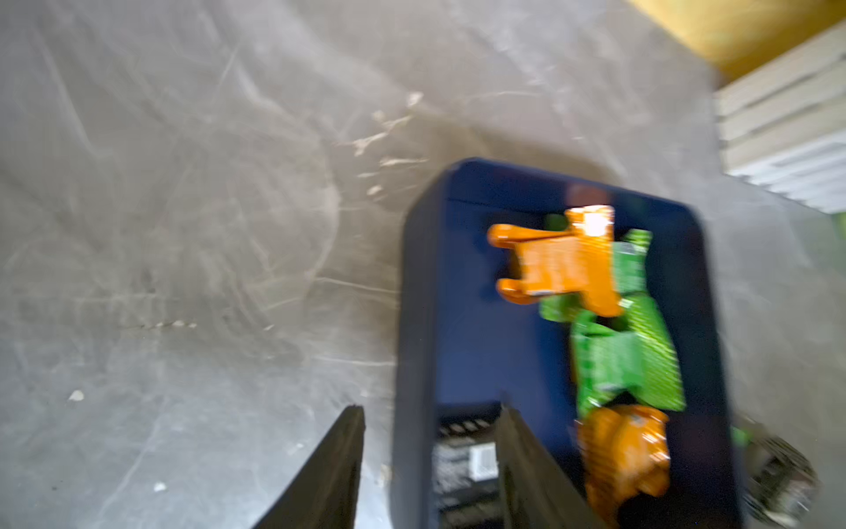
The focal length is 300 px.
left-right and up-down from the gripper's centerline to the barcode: 3.1 cm right, then 7.2 cm down
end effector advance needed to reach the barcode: 3.5 cm
